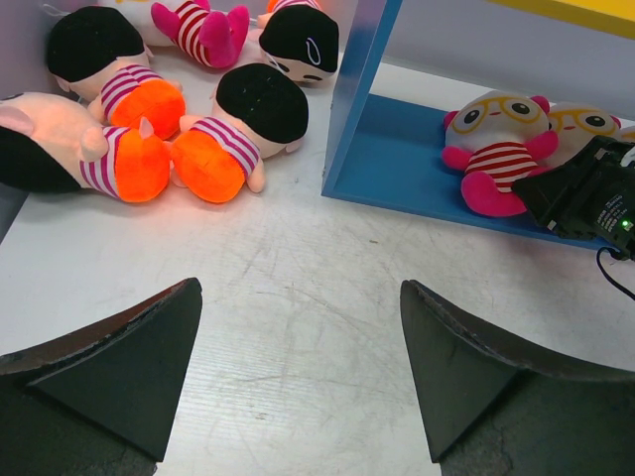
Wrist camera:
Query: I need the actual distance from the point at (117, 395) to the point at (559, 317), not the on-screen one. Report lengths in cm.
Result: 51.3
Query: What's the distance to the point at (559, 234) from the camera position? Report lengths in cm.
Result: 38.9
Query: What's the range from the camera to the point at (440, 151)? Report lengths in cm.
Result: 55.2
